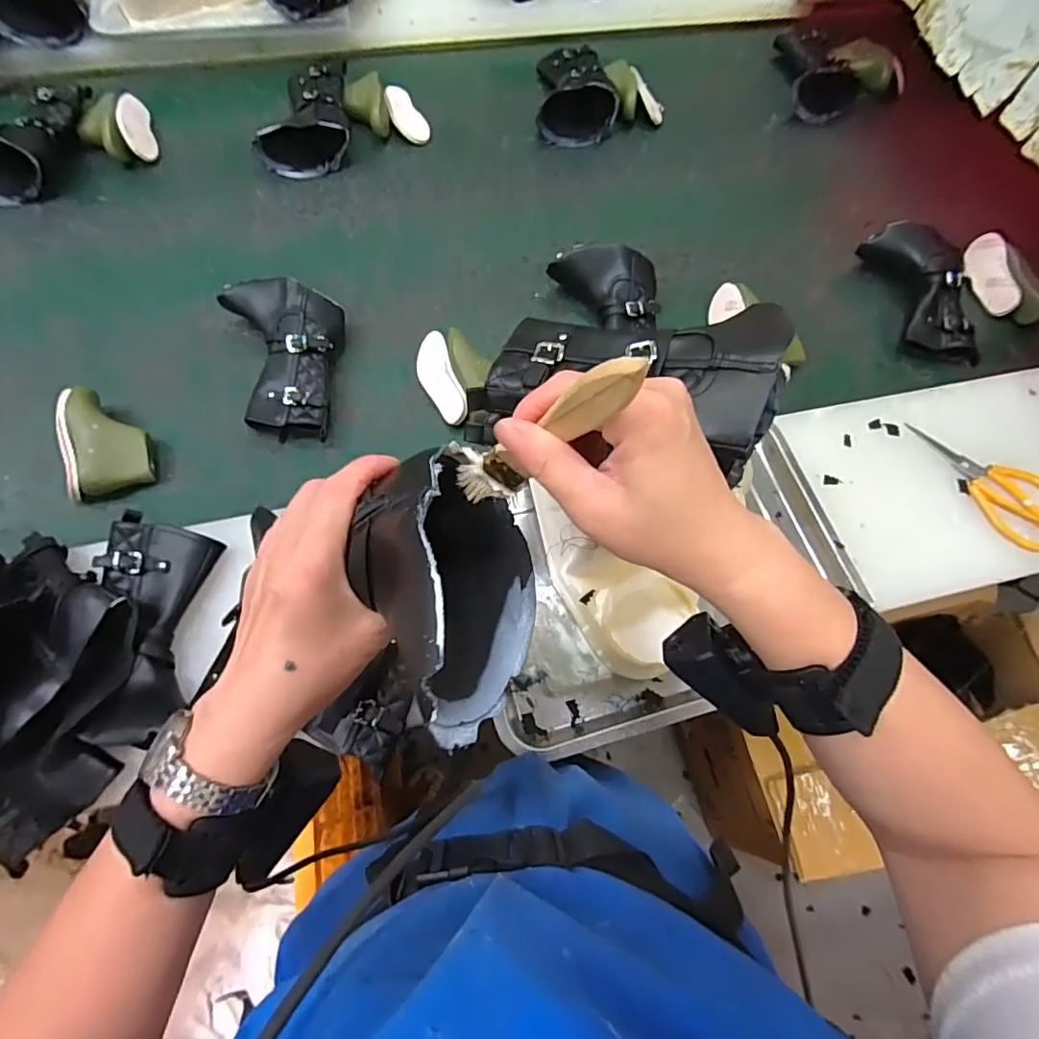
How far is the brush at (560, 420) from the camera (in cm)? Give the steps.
Opposite edges: (463, 494), (648, 362)
Real size parallel to the image plane ≈ 9.7 cm
Size in pixels = √((648 − 463)² + (494 − 362)²) = 227 px
Focal length ≈ 550 px
Depth = focal length × real size / size in pixels = 550 × 9.7 / 227 = 23.5 cm
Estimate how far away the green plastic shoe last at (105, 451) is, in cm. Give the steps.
Opposite edges: (85, 387), (85, 502)
Real size parallel to the image plane ≈ 12.8 cm
Size in pixels = 502 − 387 = 115 px
Depth = focal length × real size / size in pixels = 550 × 12.8 / 115 = 61.2 cm
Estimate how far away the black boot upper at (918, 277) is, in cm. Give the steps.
Opposite edges: (900, 220), (969, 363)
Real size parallel to the image plane ≈ 22.1 cm
Size in pixels = √((969 − 900)² + (363 − 220)²) = 159 px
Depth = focal length × real size / size in pixels = 550 × 22.1 / 159 = 76.4 cm
